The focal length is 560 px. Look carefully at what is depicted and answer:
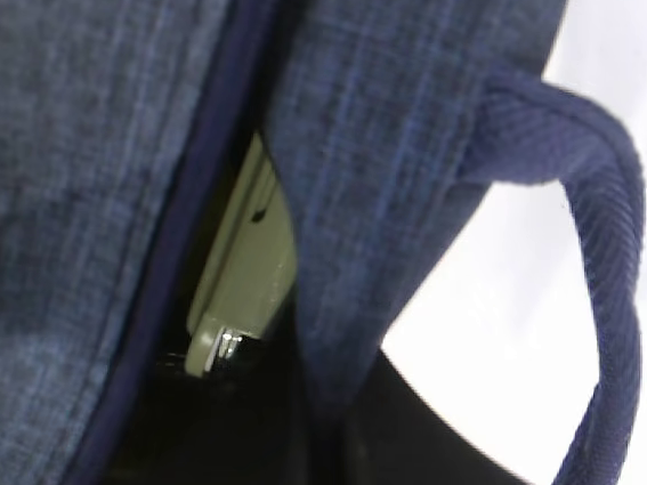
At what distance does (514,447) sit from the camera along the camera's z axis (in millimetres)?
290

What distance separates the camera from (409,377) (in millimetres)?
287

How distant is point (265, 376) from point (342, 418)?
0.02 metres

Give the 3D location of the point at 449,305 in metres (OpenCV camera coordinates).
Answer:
(0.062, 0.031, 0.280)

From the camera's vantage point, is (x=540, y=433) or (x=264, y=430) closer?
(x=264, y=430)

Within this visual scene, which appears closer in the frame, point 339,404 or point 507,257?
point 339,404

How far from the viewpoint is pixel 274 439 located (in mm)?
73

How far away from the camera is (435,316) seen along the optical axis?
0.28m

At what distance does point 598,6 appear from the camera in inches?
10.02

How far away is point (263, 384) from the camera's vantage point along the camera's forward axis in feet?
0.29

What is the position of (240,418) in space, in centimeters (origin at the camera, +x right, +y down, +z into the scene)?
(-1.1, 2.4, 7.8)

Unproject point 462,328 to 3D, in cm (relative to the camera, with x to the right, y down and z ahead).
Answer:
(6.9, 4.3, 28.2)

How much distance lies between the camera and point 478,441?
0.29m

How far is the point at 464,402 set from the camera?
0.943ft

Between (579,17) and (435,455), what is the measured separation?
25.0 centimetres

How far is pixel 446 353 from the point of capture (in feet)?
0.93

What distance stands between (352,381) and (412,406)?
1.1 cm

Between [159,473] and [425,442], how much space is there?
3.2cm

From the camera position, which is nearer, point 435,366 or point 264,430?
point 264,430

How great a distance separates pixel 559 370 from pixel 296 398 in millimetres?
238

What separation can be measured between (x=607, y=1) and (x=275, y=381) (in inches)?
9.94
